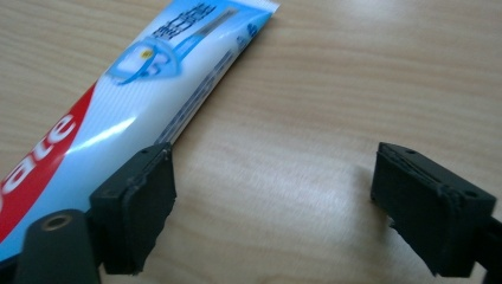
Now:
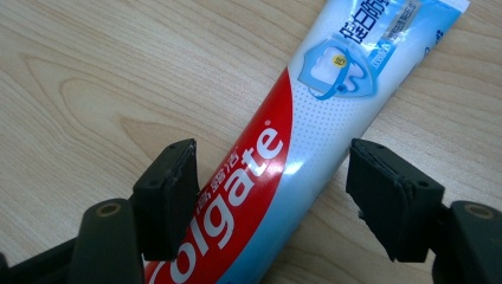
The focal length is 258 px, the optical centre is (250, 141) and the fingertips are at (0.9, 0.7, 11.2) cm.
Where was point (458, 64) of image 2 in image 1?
[285, 52]
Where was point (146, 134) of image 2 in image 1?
out of view
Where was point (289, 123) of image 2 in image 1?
[86, 107]
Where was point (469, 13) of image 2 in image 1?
[288, 15]
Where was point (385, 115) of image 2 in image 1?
[222, 103]
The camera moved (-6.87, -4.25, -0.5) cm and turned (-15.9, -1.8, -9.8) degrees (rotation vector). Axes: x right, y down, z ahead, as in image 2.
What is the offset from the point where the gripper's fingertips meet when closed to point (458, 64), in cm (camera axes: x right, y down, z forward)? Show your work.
In image 1: (285, 52)
Lens distortion: small
Corrected for the turn = (285, 52) rotated by (15.9, 1.8, 9.8) degrees = (323, -30)
Shift in x = 323 - 458 = -135 px
Pixels from centre = 323 - 250 = 73 px
Depth = (focal length × move right - pixels from centre × move ahead) / shift = (258 × (-6.87) - 73 × (-0.5)) / (-135) = (-1772.46 - (-36.5)) / (-135) = -1735.96 / (-135) = 12.9 cm
Right of the camera = (x - centre x) × depth / focal length = (458 - 250) × 12.9 / 258 = 10.4 cm
Down from the camera = (y - centre y) × depth / focal length = (64 - 141) × 12.9 / 258 = -3.9 cm
Offset = (right, down, depth) - fingertips = (10.4, -3.9, 12.9) - (0.9, 0.7, 11.2) = (9.5, -4.6, 1.7) cm
Between the fingers? no
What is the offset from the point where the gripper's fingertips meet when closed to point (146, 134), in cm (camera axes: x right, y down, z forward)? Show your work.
In image 1: out of view, so can't triangulate
Estimated depth ≈ 13.2 cm
Right of the camera = (x - centre x) × depth / focal length = (146 - 250) × 13.2 / 258 = -5.3 cm
Down from the camera = (y - centre y) × depth / focal length = (134 - 141) × 13.2 / 258 = -0.4 cm
Offset = (right, down, depth) - fingertips = (-5.3, -0.4, 13.2) - (0.9, 0.7, 11.2) = (-6.2, -1.1, 2.0) cm
Between the fingers? no
